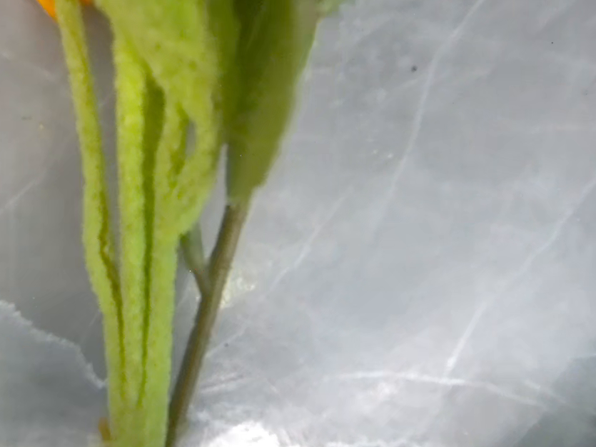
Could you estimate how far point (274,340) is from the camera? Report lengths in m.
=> The distance from the camera to point (274,340) is 0.109 m.
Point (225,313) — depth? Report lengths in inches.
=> The camera sees point (225,313) at a depth of 4.1 in.
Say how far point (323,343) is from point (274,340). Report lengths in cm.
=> From point (323,343) to point (274,340) it is 1.2 cm.
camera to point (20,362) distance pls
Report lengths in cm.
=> Point (20,362) is at a depth of 8.6 cm.
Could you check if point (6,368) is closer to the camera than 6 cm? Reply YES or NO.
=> NO
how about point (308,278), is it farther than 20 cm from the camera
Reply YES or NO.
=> NO
